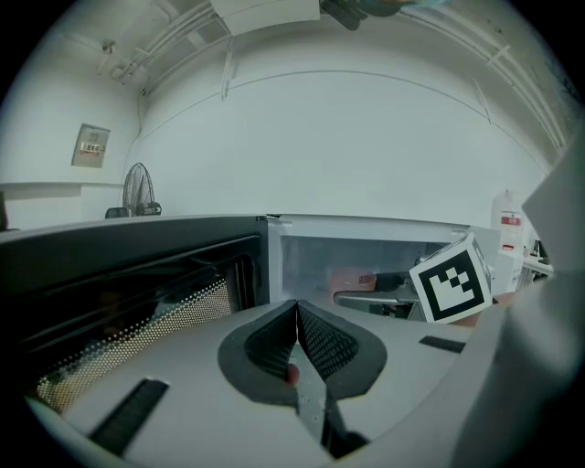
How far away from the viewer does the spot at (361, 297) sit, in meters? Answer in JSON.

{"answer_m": 0.155}

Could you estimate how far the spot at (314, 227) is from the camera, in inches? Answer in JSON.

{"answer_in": 7.0}

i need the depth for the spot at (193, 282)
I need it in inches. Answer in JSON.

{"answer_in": 3.4}

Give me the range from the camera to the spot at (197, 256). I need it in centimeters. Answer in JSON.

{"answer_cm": 8.4}

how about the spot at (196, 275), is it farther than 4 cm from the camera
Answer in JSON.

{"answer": true}

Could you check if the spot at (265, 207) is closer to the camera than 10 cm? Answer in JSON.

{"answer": false}

